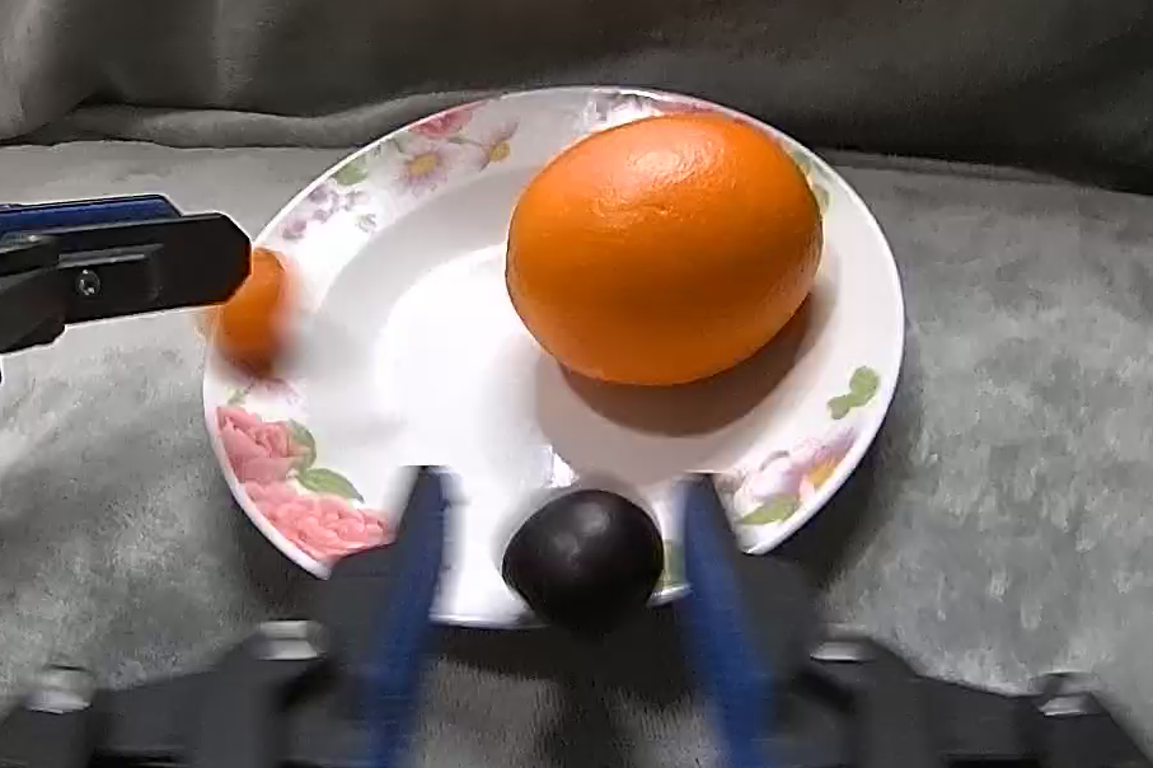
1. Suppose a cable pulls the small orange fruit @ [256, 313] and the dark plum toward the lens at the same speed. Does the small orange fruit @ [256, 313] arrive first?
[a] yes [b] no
[b]
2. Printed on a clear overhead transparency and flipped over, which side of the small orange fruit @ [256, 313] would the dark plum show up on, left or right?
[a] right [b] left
[b]
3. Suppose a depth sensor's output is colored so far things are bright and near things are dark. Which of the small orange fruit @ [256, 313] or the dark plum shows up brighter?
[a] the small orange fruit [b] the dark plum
[a]
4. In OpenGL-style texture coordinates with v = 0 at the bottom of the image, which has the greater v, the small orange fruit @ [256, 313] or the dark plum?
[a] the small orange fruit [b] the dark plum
[a]
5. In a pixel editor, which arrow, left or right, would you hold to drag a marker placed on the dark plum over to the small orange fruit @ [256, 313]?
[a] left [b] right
[a]
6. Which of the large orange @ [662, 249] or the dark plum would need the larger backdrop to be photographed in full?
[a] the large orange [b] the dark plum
[a]
